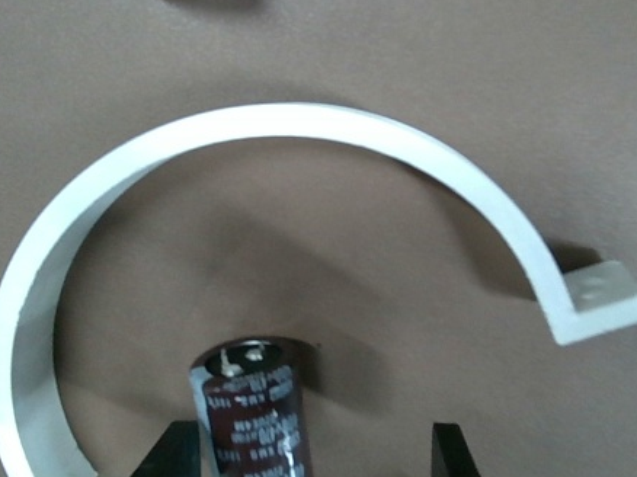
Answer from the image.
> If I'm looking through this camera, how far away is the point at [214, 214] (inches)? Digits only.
6.4
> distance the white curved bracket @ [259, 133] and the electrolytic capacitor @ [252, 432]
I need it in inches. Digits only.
3.0
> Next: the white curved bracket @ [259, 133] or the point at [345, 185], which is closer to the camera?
white curved bracket @ [259, 133]
